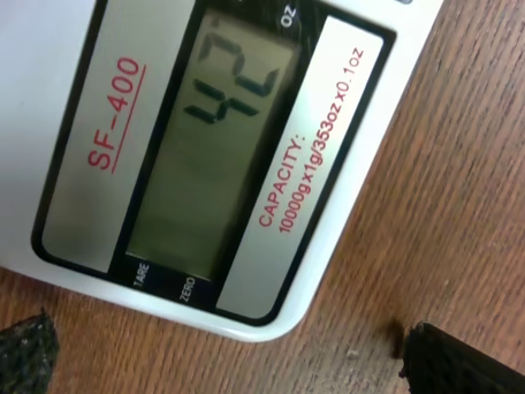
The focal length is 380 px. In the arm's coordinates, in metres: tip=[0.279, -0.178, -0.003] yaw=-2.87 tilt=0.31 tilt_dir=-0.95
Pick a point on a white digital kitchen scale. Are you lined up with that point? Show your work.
White digital kitchen scale: pixel (126, 145)
Spot straight below the gripper: (237, 327)
Error right in the picture ≈ -0.020 m
Error up in the picture ≈ 0.049 m
Picture right, in the arm's axes = (cos(yaw), sin(yaw)) = (cos(-2.87), sin(-2.87)) = (-0.963, -0.268)
Picture up, in the arm's axes = (-sin(yaw), cos(yaw)) = (0.268, -0.963)
Move = error right × picture right + error up × picture up = -0.020 × (-0.963, -0.268) + 0.049 × (0.268, -0.963) = (0.032, -0.042) m
Goal = tip + move = (0.279, -0.178) + (0.032, -0.042) = (0.311, -0.220) m
Length of the move = √(0.032² + (-0.042)²) = 0.053 m
Lined up (within 0.02 m)? 0.053 ≥ 0.02, so no
